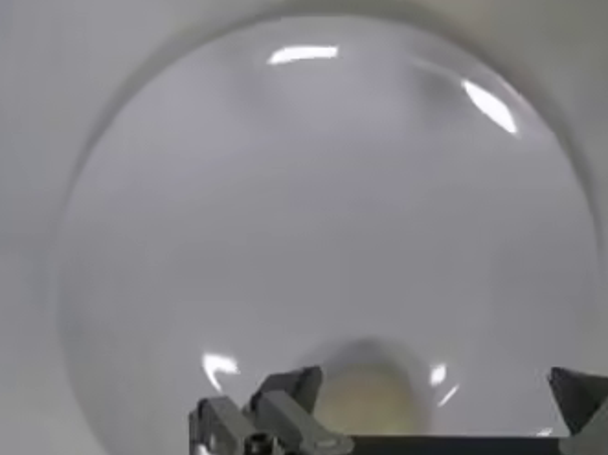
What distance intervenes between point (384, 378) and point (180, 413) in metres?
0.125

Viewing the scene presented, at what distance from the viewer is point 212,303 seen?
37.9 cm

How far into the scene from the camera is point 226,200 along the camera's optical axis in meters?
0.377

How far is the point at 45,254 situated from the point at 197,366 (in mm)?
111

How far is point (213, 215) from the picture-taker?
1.238ft

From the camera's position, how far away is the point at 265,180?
1.232ft

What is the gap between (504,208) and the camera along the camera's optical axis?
1.205 ft

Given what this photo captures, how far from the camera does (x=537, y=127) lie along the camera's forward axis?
355 millimetres

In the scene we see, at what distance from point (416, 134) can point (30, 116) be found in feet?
0.752

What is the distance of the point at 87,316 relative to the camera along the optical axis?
368 mm

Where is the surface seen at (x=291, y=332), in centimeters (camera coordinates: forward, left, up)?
(37.8, 0.6, -6.5)

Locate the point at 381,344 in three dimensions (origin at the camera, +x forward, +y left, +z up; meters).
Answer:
(0.376, -0.049, -0.073)

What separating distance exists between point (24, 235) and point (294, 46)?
7.67 inches

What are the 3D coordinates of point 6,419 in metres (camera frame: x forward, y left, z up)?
(0.388, 0.173, -0.114)

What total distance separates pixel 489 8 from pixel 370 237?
0.546ft

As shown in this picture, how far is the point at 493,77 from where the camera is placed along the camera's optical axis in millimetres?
353

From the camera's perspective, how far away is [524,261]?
1.204 ft

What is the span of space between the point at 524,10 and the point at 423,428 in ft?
0.912
